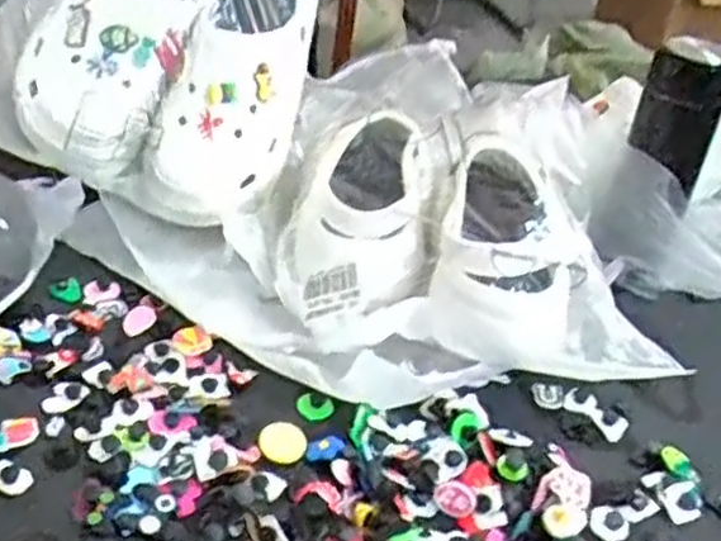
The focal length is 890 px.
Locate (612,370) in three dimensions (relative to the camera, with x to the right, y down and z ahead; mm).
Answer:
(168, 67, 599)

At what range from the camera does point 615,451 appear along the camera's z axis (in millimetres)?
608

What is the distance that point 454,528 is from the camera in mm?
516

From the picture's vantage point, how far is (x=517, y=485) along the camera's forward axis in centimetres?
54.0

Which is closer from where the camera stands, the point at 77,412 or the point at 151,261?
the point at 77,412

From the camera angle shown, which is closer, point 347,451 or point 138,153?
point 347,451

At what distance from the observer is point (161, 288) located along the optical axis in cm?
66.2

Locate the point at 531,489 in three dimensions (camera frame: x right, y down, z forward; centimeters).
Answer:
(10.3, 13.3, 54.1)

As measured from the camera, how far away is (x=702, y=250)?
677 mm

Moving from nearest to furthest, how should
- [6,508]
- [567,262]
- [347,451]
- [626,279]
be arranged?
[6,508]
[347,451]
[567,262]
[626,279]

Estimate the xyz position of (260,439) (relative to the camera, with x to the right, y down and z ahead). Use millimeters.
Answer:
(-64, 107, 562)

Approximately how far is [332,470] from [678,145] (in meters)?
0.41

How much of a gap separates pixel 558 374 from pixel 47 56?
45.4cm

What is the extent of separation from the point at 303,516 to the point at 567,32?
1.15 metres

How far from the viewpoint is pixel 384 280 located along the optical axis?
0.64m

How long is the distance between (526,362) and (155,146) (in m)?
0.33

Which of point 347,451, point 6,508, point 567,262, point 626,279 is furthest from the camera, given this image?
point 626,279

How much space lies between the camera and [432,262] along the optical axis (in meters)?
0.67

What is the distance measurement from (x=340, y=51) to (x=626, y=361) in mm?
1006

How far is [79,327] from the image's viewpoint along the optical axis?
633 mm

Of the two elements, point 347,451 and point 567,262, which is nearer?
point 347,451

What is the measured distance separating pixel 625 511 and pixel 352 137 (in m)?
0.34

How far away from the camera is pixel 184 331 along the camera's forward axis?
636 mm
